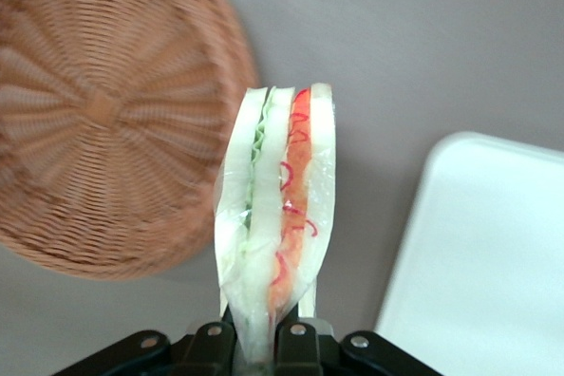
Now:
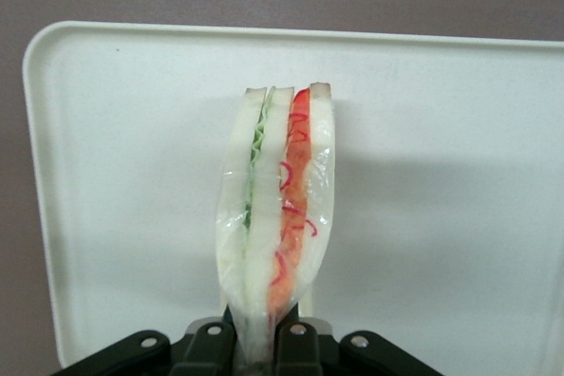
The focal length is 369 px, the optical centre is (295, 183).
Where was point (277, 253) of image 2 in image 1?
moved
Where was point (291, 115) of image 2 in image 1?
moved
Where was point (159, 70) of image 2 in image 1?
[517, 173]
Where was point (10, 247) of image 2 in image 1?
[354, 270]
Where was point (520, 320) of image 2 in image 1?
out of view
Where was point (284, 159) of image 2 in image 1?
moved
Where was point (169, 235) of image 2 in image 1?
[477, 284]
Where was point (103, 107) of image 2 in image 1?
[466, 190]
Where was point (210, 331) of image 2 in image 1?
on the gripper
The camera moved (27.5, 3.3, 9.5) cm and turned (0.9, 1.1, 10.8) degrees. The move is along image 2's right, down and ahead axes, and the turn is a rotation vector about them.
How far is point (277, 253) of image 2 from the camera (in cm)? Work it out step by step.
In image 1: it moved, so can't triangulate
Depth: about 14.7 cm
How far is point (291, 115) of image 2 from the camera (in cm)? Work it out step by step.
In image 1: it moved, so can't triangulate
Depth: about 18.5 cm
